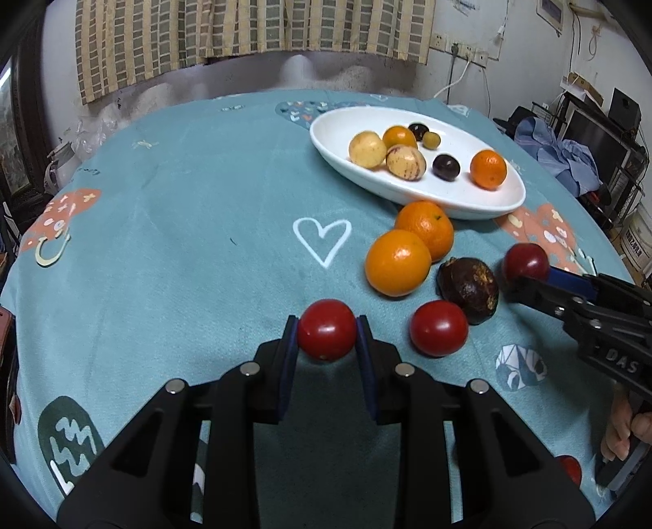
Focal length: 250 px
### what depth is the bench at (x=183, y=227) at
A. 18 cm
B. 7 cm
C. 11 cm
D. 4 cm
A. 18 cm

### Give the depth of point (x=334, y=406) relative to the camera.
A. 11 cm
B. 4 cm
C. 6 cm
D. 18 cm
A. 11 cm

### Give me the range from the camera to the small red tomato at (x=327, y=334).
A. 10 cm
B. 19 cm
A. 10 cm

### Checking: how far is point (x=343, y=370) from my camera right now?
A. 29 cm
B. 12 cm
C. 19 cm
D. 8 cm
B. 12 cm

